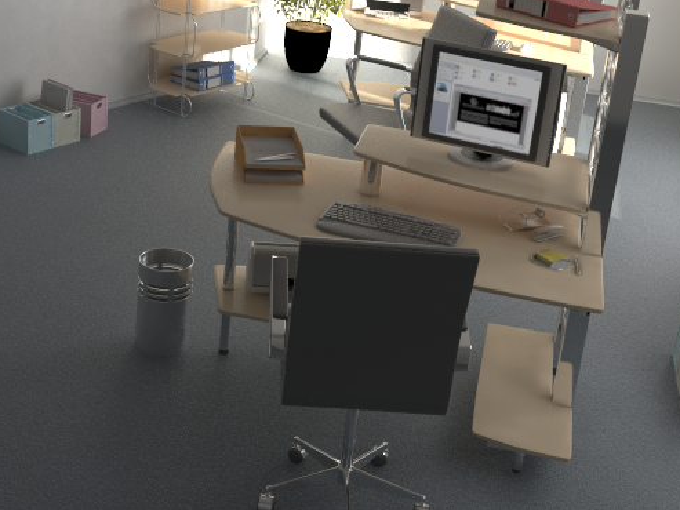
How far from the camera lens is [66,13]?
22.3 ft

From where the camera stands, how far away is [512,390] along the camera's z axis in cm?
449

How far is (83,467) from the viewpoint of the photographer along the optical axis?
4008 mm

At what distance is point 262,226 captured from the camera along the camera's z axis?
4.12 m

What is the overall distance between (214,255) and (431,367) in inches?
87.3

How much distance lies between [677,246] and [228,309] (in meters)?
2.76

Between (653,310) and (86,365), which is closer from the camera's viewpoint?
(86,365)

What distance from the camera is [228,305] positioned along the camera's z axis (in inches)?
179

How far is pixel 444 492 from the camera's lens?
411 cm

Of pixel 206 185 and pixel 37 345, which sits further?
pixel 206 185

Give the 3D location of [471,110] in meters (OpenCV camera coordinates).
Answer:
(0.47, -0.52, 4.35)

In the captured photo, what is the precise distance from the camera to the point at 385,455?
4.18m

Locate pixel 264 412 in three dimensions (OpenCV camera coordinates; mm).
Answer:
(-273, 564, 4429)

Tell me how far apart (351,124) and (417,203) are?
1.43 metres

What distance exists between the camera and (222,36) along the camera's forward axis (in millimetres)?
7611

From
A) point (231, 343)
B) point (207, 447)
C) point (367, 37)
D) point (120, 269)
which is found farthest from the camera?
point (367, 37)

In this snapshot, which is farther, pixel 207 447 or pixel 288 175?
pixel 288 175

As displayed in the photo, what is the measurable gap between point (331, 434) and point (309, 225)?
758 mm

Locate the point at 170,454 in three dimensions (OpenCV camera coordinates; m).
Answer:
(-0.57, 0.66, 4.14)

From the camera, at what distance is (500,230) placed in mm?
4287

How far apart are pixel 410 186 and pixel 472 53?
0.59m

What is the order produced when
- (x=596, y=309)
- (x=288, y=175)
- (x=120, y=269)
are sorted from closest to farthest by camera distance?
(x=596, y=309), (x=288, y=175), (x=120, y=269)

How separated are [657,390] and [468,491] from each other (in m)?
1.14
